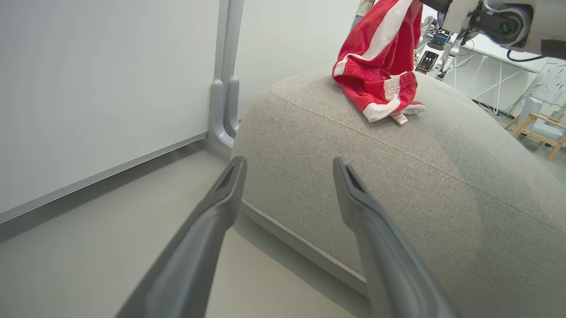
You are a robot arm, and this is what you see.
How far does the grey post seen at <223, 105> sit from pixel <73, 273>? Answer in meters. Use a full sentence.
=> Going straight from pixel <73, 273> to the grey post seen at <223, 105> covers 0.479 metres.
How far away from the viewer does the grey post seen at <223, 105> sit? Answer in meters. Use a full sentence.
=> The estimated depth of the grey post seen at <223, 105> from the camera is 0.627 metres.
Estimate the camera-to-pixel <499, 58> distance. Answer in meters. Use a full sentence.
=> Pixel <499, 58> appears at a camera distance of 2.728 metres.
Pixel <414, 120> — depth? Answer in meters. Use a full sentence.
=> Pixel <414, 120> is at a depth of 0.323 metres.
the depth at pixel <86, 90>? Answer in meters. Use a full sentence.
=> The depth of pixel <86, 90> is 0.342 metres.
